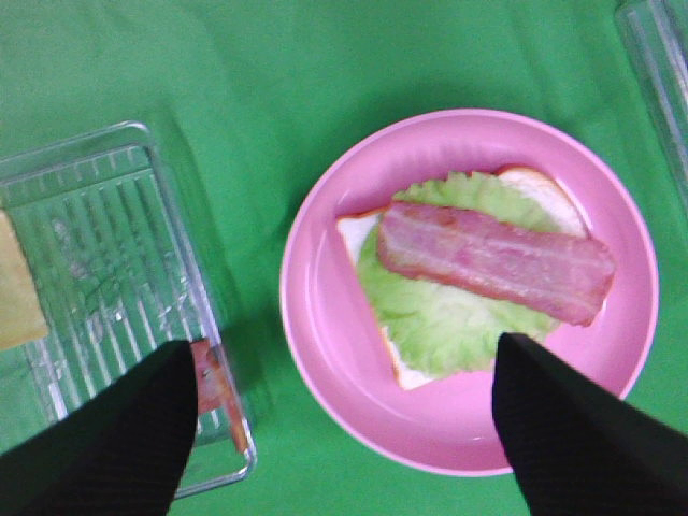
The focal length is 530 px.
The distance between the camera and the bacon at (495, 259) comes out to 29 centimeters.
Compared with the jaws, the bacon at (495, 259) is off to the right.
